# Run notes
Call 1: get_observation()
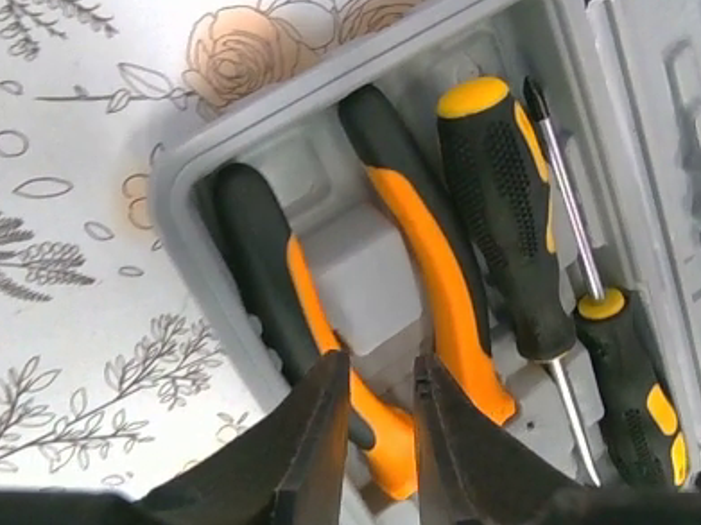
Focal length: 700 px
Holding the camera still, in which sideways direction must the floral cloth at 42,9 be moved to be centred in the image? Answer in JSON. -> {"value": "right"}
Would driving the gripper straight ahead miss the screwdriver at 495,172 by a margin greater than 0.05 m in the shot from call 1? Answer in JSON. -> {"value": false}
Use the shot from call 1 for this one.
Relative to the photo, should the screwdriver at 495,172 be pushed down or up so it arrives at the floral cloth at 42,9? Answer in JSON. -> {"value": "up"}
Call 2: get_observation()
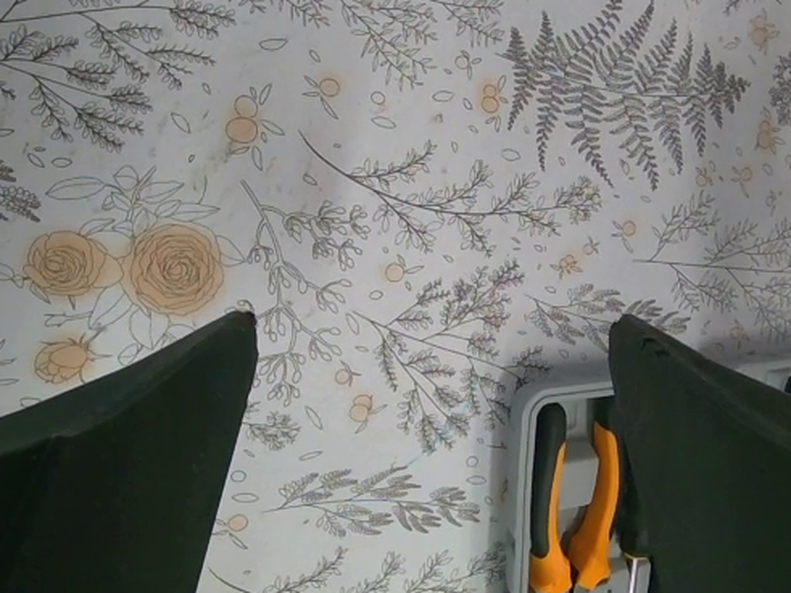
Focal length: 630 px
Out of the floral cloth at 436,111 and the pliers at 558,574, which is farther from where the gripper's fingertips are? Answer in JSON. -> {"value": "pliers"}
